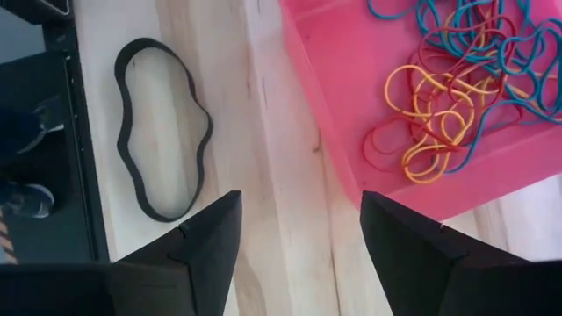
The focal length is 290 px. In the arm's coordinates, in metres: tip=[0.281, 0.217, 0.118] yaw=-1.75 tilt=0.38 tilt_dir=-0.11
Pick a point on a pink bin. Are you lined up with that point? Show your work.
Pink bin: at (352, 104)
Spot straight below the gripper: (296, 183)
Offset right in the picture: about 0.047 m
Offset up in the picture: about 0.065 m
Picture right, in the arm's axes = (cos(yaw), sin(yaw)) = (cos(-1.75), sin(-1.75)) = (-0.178, -0.984)
Picture up, in the arm's axes = (-sin(yaw), cos(yaw)) = (0.984, -0.178)
Move = offset right * picture right + offset up * picture up = 0.047 * (-0.178, -0.984) + 0.065 * (0.984, -0.178) = (0.056, -0.058) m
Target = tip + move = (0.281, 0.217) + (0.056, -0.058) = (0.337, 0.159) m
Distance to move = sqrt(0.056^2 + (-0.058)^2) = 0.081 m
Lined up (within 0.02 m)? 0.081 >= 0.02, so no
